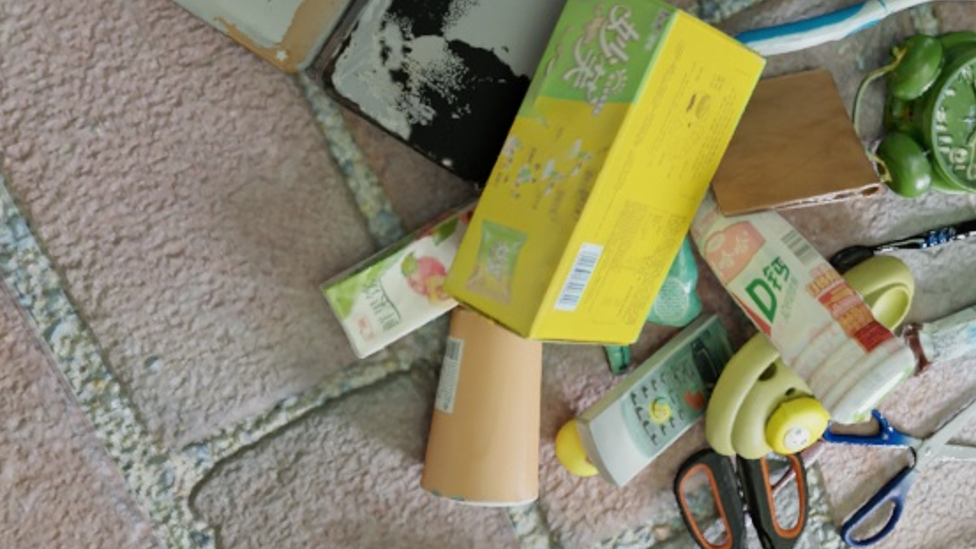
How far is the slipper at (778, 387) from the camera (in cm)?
111.7
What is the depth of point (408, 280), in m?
1.01
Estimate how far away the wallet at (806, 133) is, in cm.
107.6
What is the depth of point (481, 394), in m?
1.02
